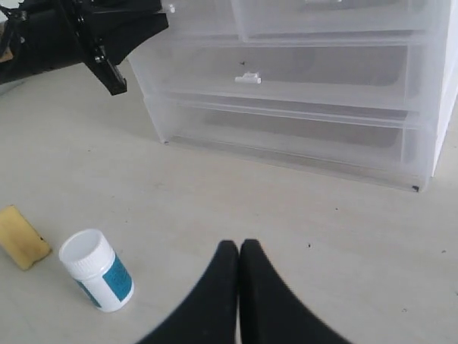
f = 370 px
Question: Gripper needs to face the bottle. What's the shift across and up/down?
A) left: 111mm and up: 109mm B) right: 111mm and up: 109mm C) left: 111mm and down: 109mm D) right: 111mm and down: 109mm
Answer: C) left: 111mm and down: 109mm

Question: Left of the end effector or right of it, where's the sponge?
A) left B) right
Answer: A) left

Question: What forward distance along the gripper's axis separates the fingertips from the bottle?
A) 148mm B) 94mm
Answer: A) 148mm

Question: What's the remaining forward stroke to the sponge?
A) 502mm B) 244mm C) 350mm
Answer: B) 244mm

